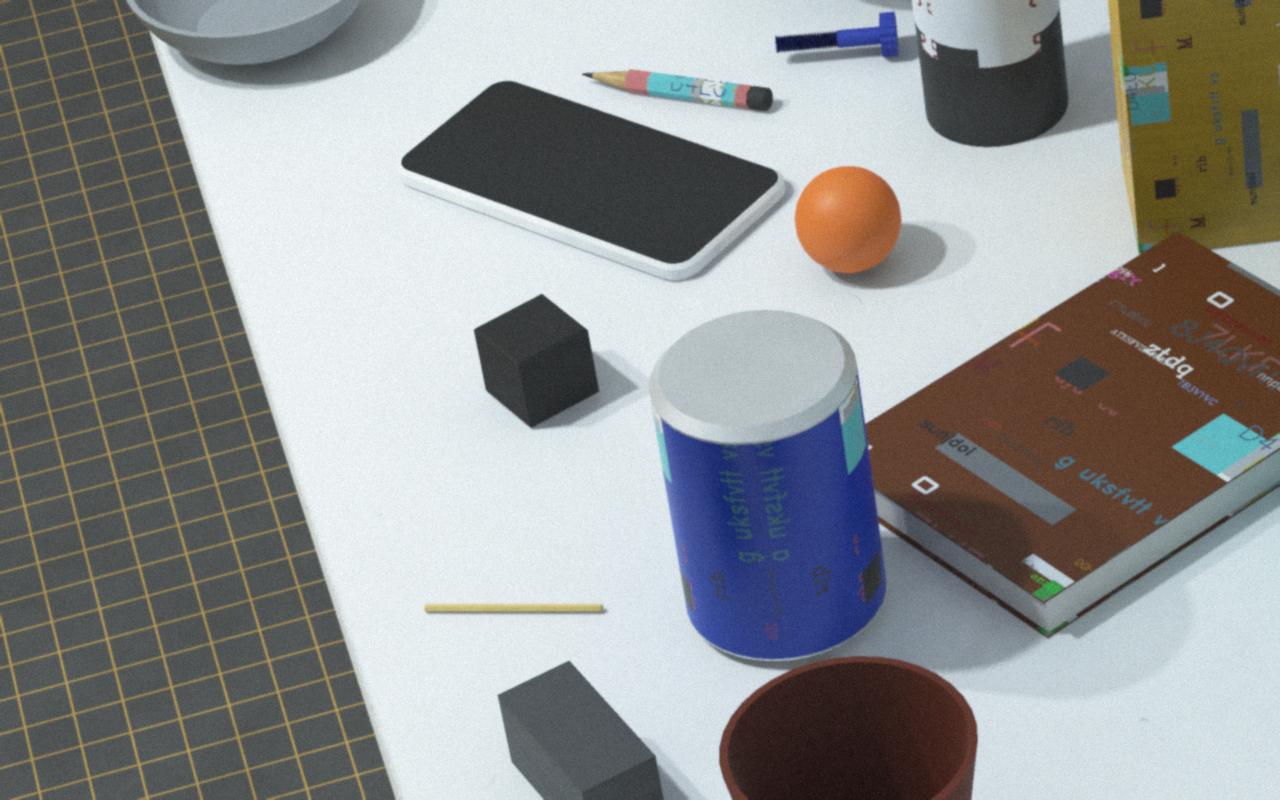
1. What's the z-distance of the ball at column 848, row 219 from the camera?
About 1.8 m from the camera.
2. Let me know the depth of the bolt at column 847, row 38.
I'd estimate 1.9 m.
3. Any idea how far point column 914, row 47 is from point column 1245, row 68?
That's roughly 0.2 m.
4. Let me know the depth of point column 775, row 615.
Close to 1.6 m.
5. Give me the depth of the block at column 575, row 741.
Approximately 1.5 m.
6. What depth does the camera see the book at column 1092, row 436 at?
It's 1.7 m away.
